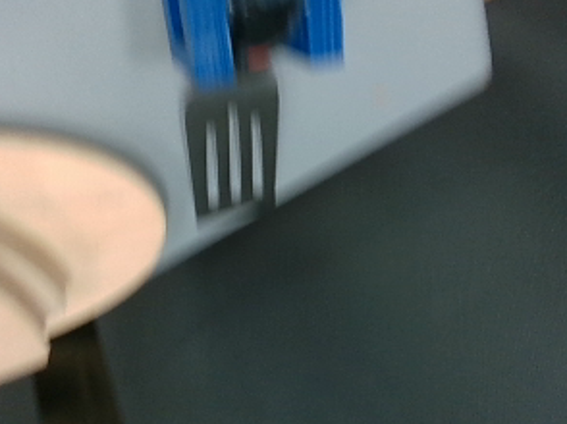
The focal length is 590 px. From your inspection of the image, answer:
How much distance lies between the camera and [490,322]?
386mm

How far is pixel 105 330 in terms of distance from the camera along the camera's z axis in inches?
19.68

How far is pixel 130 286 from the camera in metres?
0.282

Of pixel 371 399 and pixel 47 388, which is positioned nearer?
pixel 47 388

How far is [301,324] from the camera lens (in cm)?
42.9

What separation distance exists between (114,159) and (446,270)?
10.27 inches

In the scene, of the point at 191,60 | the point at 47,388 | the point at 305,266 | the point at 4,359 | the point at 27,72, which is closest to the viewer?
the point at 191,60

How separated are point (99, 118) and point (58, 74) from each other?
0.024m

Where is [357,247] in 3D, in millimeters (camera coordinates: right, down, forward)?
(57, 28, 453)

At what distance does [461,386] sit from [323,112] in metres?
0.200

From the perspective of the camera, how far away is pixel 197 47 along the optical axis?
0.177 metres

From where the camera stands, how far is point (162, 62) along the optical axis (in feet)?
0.745

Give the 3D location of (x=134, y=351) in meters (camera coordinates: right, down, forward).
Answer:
(-0.120, 0.112, 0.477)

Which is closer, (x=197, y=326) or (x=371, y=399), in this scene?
(x=371, y=399)

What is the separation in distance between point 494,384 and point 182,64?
0.278 m

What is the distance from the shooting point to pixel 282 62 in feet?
0.814

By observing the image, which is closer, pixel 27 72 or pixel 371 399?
pixel 27 72

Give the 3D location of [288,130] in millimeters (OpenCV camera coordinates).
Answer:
(2, -38, 276)

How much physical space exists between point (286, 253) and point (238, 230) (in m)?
0.053

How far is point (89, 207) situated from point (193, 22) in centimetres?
9.9

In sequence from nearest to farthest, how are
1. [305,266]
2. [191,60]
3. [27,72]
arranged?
[191,60]
[27,72]
[305,266]

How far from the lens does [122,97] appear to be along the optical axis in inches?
9.08

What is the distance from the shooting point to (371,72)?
0.272m
